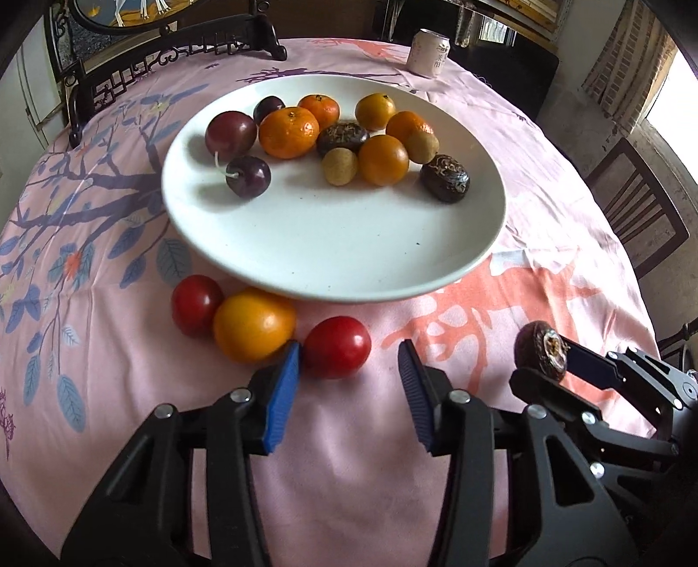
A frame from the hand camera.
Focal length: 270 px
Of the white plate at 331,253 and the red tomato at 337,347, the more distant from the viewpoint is the white plate.
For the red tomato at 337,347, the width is 0.031 meters.
